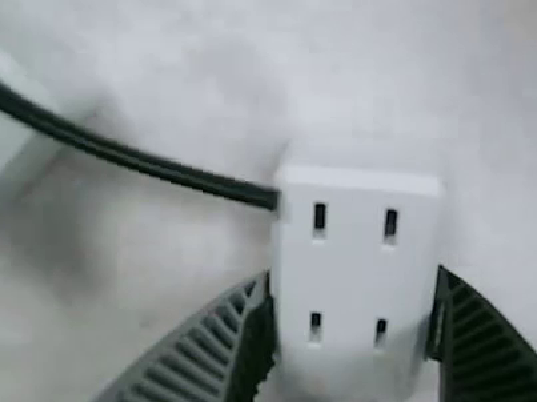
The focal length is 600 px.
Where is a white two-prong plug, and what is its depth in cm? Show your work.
Position in the image: (361, 204)
Endpoints: (272, 271), (434, 278)
Size in pixels = sqrt((434 - 272)**2 + (278 - 271)**2) = 162 px
Real size ~ 3.0 cm
Depth = focal length * real size / size in pixels = 600 * 3.0 / 162 = 11.1 cm
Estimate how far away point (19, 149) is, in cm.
11.5
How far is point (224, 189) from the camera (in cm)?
10.9
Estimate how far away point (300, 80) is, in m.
0.110
